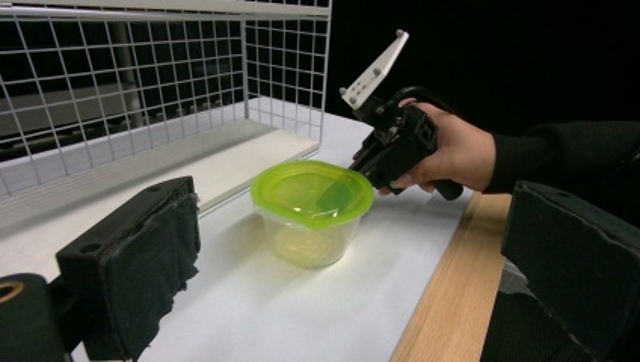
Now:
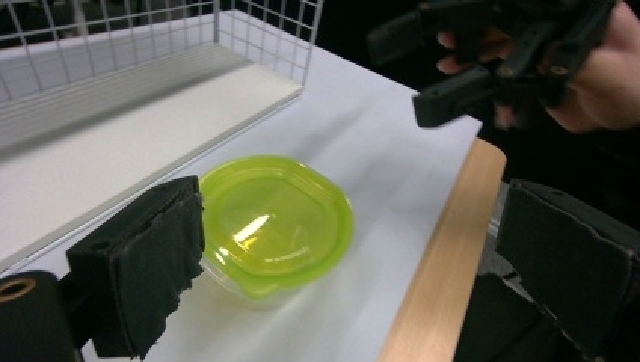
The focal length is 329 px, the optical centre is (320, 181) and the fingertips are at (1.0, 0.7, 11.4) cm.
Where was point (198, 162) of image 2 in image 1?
[231, 202]
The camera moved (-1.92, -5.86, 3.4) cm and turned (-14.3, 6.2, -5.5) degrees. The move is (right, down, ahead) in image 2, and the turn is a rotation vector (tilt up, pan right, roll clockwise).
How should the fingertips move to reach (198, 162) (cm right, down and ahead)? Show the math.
Same point in image 1: (231, 202)
Lens distortion: small
Without the rotation = (231, 202) rotated by (14.3, -6.2, 5.5) degrees = (192, 107)
Parallax in y = 107 - 162 = -55 px
Pixels from centre = 107 - 181 = -74 px
Depth = (focal length · move down - pixels from centre · move ahead) / parallax = (329 · (-5.86) - (-74) · 3.4) / (-55) = (-1927.94 - (-251.6)) / (-55) = -1676.34 / (-55) = 30.5 cm
Right of the camera = (x - centre x) · depth / focal length = (198 - 320) · 30.5 / 329 = -11.3 cm
Down from the camera = (y - centre y) · depth / focal length = (162 - 181) · 30.5 / 329 = -1.8 cm
Offset = (right, down, depth) - fingertips = (-11.3, -1.8, 30.5) - (1.0, 0.7, 11.4) = (-12.3, -2.5, 19.1) cm
Between the fingers? no
